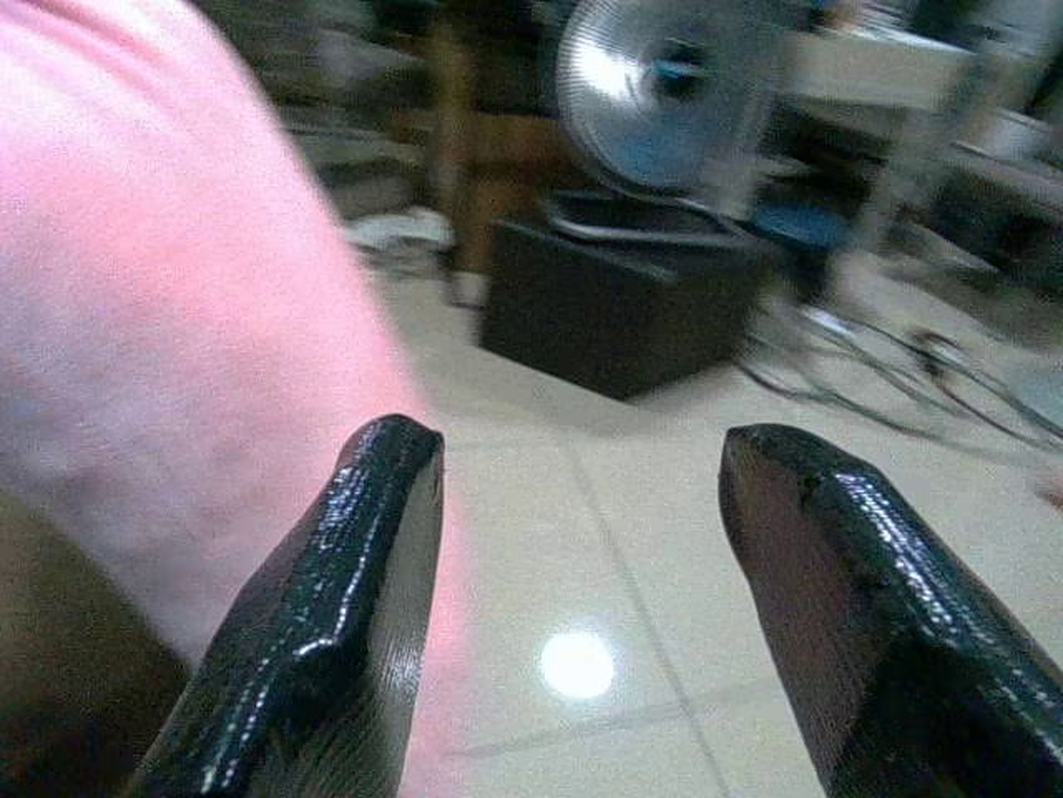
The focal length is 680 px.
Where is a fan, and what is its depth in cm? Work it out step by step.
Location: (658, 90)
Edges: (557, 114), (765, 124)
Size in pixels = sqrt((765 - 557)^2 + (124 - 114)^2) = 208 px
Actual size: about 35.9 cm
Distance from the camera = focal length * actual size / size in pixels = 680 * 35.9 / 208 = 117.4 cm
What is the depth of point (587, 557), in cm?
100.6
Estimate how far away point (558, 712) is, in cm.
84.2
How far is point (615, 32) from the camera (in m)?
1.096
